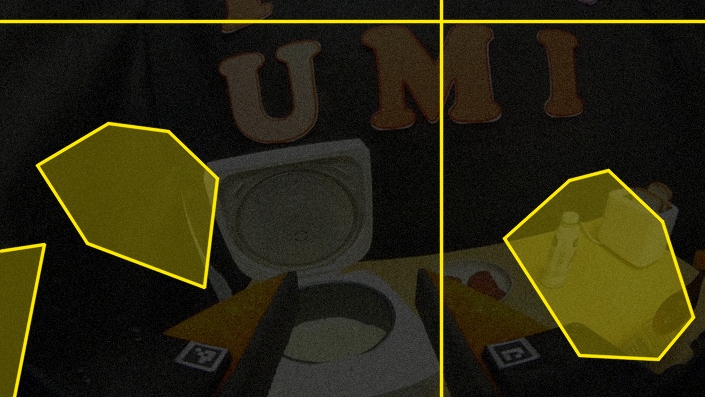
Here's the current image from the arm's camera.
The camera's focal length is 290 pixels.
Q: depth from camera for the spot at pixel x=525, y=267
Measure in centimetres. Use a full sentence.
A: Seen from the camera, the spot at pixel x=525, y=267 lies at a depth of 59.0 cm.
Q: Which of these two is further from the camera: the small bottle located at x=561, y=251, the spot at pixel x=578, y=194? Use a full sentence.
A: Of the small bottle located at x=561, y=251 and the spot at pixel x=578, y=194, the one farther from the camera is the spot at pixel x=578, y=194.
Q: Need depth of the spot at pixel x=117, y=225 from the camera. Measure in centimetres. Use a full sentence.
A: Looking through the camera, the spot at pixel x=117, y=225 is about 60.8 cm away.
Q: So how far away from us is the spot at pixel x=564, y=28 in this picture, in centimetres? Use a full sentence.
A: The estimated depth of the spot at pixel x=564, y=28 from the camera is 51.2 cm.
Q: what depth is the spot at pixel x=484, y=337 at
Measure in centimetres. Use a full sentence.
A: Along the camera's viewing axis, the spot at pixel x=484, y=337 is 8.3 cm out.
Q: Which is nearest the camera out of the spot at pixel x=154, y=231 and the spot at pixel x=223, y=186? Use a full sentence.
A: Checking the spot at pixel x=154, y=231 against the spot at pixel x=223, y=186, the one with less depth is the spot at pixel x=223, y=186.
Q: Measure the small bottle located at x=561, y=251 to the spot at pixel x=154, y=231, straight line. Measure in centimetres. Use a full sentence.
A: The real-world distance between the small bottle located at x=561, y=251 and the spot at pixel x=154, y=231 is approximately 109.9 cm.
